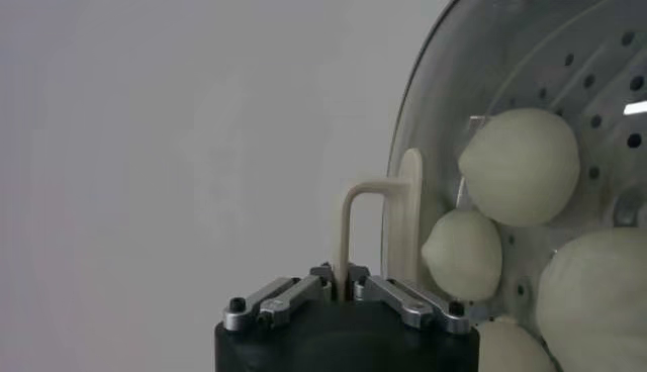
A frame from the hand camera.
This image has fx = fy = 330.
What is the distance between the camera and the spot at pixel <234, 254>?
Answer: Roughly 19.3in.
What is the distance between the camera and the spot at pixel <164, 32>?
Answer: Roughly 18.0in.
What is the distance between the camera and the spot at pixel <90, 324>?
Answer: Roughly 19.2in.
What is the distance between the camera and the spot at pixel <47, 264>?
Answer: Roughly 18.9in.
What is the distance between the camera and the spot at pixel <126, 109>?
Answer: Roughly 18.6in.
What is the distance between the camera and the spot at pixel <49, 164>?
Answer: Roughly 18.6in.
